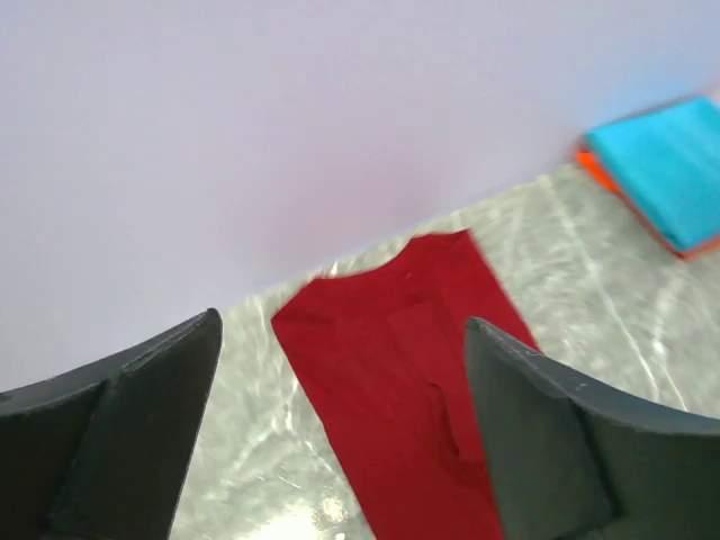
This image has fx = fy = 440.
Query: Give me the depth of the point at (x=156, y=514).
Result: Along the camera's viewing axis, the point at (x=156, y=514) is 10.5cm out.
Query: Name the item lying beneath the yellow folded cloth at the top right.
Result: That cloth is teal, not yellow; an orange-red cloth is beneath it.
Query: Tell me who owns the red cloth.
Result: I can't tell who owns the red cloth from a photo.
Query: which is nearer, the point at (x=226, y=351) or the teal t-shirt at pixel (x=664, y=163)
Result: Of the teal t-shirt at pixel (x=664, y=163) and the point at (x=226, y=351), the one nearer the lens is the point at (x=226, y=351).
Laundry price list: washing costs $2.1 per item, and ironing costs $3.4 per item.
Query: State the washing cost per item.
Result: Washing costs $2.1 per item.
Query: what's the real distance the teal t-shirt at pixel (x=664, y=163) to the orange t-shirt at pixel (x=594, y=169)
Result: As the crow flies, the teal t-shirt at pixel (x=664, y=163) to the orange t-shirt at pixel (x=594, y=169) is 8.7cm.
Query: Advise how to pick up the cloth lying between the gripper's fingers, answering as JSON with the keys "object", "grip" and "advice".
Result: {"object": "red cloth", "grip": "gentle pinch", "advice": "Pinch an edge or raised fold and lift slowly so it doesn't snag or bunch up."}
